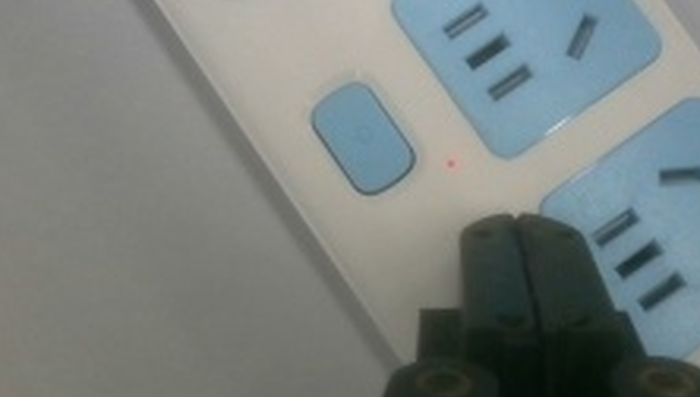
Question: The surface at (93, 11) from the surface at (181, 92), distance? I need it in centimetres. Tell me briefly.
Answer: Just about 2.6 cm.

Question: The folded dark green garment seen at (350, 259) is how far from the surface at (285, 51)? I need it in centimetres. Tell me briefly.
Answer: There isn't a folded dark green garment in this view.

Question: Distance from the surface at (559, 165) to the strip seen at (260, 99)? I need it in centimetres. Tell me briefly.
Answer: Around 5.1 cm.

